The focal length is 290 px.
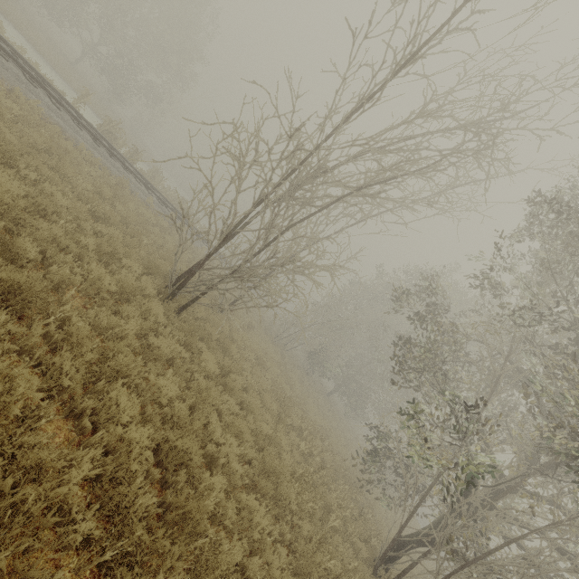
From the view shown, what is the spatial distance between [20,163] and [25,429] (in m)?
5.98

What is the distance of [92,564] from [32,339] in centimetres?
265

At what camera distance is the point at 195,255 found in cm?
1827

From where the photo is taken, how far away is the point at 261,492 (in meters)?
6.21

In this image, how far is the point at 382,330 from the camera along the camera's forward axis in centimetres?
2481

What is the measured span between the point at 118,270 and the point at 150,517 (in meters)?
5.71

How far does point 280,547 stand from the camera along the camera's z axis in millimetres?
5461

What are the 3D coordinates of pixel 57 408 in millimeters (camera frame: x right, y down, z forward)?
(-3087, 1583, 3852)

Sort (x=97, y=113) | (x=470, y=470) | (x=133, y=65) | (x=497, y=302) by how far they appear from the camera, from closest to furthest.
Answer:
(x=470, y=470) → (x=497, y=302) → (x=97, y=113) → (x=133, y=65)

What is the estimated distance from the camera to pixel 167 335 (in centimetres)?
747

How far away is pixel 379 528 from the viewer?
12.1m

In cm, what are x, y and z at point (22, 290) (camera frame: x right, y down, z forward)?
(-376, 2, 407)

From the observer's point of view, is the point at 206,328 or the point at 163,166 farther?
the point at 163,166

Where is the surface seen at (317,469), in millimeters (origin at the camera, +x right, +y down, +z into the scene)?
(987, 6254, 10031)

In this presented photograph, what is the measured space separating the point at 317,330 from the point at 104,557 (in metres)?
20.5

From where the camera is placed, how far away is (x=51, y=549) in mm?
2791

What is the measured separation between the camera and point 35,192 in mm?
6355

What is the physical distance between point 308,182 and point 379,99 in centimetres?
274

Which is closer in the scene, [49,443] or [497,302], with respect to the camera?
[49,443]

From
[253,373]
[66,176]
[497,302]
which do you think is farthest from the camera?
[497,302]

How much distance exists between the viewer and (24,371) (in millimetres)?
3049

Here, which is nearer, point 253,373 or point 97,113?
point 253,373
